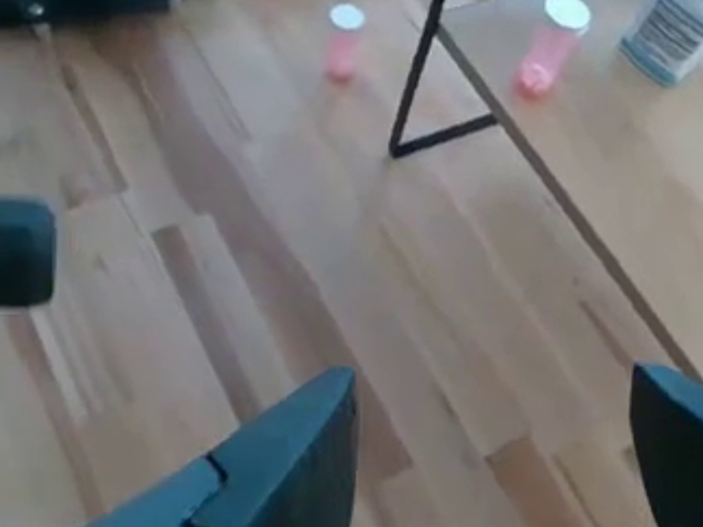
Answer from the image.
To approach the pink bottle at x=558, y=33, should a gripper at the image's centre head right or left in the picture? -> Right.
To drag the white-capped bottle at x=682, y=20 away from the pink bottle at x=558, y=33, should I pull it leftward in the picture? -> No.
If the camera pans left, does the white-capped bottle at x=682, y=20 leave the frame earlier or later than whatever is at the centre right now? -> Earlier.
